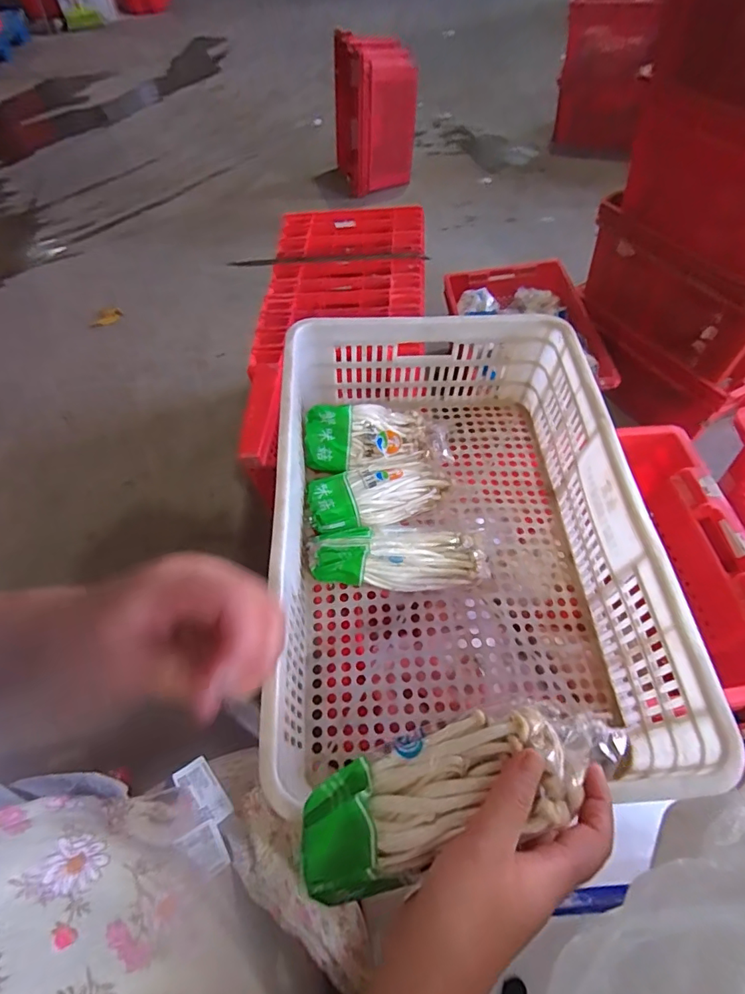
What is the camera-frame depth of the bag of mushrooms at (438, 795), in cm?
29.9
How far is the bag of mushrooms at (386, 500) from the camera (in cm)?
66.8
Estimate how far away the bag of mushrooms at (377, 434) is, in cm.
71.9
